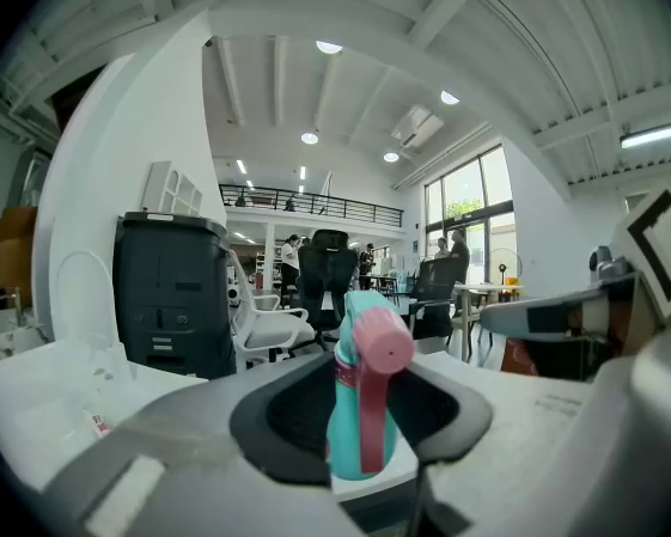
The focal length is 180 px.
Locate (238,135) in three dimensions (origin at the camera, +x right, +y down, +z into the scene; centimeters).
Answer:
(-333.0, -436.5, 482.4)

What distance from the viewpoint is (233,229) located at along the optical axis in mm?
5744

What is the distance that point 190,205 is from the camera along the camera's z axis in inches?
84.83

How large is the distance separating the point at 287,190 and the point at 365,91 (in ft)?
12.557

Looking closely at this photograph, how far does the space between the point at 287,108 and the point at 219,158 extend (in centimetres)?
277.0

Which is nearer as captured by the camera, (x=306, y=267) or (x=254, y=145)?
(x=306, y=267)

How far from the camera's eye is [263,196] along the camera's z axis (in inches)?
223.27

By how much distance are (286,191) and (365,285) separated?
403.7 cm

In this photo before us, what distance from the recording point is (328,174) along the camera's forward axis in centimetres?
584.4

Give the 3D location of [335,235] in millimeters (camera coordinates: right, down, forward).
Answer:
(-2, -265, 1409)

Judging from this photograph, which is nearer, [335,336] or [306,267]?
[306,267]

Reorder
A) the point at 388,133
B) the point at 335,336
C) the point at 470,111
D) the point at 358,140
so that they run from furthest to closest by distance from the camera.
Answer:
the point at 358,140 > the point at 388,133 > the point at 470,111 > the point at 335,336

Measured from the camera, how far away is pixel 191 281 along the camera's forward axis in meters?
0.731

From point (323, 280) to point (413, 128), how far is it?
4618 millimetres

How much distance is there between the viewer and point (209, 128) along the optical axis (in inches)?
176.26

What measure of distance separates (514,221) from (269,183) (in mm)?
7479

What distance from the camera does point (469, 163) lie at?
3809 millimetres

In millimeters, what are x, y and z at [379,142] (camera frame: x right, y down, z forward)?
(1423, -4207, 5122)

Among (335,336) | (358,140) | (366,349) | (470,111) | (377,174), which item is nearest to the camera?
(366,349)

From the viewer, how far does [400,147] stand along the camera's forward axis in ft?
16.296

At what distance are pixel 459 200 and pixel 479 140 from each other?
1.734 metres

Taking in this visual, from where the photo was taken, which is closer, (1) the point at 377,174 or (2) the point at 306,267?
(2) the point at 306,267

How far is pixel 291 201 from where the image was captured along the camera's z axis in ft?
18.870
